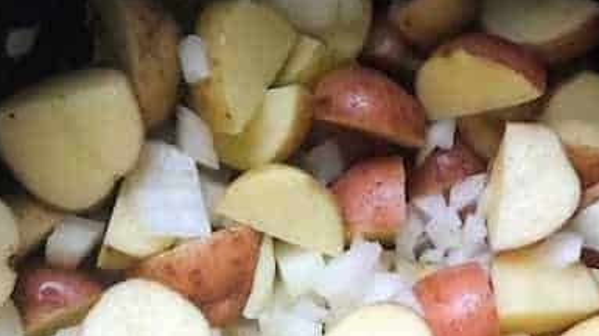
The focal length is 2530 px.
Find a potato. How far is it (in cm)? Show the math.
Location: (70, 136)
Edges: (0, 156), (140, 114)
Size in the image = sqrt((140 - 0)^2 + (156 - 114)^2) = 146 px
Physical size: about 4.1 cm
Distance from the camera = focal length * physical size / size in the image = 2530 * 4.1 / 146 = 71.0 cm
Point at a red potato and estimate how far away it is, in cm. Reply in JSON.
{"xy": [462, 329], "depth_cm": 70.7}
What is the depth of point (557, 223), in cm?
71.6
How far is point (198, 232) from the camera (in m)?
0.72
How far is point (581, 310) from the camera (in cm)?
72.1
